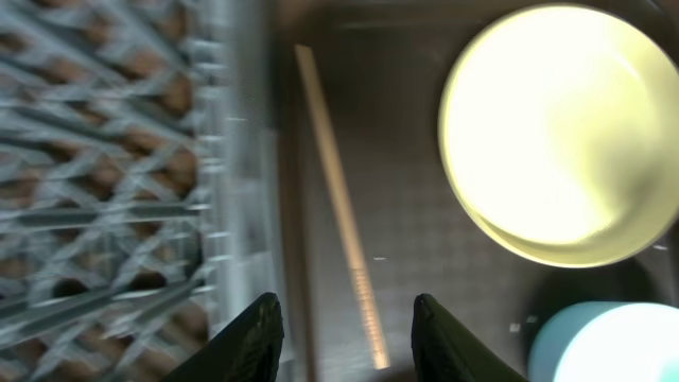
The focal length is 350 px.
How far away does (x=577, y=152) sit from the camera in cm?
25.7

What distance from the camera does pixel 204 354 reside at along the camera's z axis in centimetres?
6.1

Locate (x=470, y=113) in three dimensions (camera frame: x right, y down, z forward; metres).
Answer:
(0.094, -0.058, 0.253)

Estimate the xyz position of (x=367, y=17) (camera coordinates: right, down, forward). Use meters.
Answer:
(0.019, -0.130, 0.256)

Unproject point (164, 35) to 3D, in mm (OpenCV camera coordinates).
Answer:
(-125, -110, 242)

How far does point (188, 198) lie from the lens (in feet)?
0.773

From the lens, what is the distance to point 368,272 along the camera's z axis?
0.818 feet

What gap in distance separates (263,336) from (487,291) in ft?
0.717

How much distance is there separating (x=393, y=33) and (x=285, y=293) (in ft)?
0.669

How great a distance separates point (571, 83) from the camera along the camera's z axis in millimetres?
257

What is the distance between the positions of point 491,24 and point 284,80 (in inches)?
6.38

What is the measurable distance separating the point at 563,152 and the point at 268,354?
0.262 m

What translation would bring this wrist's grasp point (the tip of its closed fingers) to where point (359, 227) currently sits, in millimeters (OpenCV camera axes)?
(13, -8, 155)

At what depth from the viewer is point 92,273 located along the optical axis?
231 mm

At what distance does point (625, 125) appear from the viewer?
0.835 feet

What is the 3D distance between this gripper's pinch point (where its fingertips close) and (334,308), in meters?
0.160

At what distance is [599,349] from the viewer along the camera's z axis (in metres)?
0.248

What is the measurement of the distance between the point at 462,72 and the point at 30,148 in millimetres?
301

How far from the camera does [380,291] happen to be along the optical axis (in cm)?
24.9

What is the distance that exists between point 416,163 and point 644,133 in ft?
0.560

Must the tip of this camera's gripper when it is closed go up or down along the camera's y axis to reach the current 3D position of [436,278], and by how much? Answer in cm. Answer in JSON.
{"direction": "down", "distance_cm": 3.0}

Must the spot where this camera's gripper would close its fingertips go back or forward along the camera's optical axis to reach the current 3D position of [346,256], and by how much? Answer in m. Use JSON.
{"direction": "forward", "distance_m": 0.154}
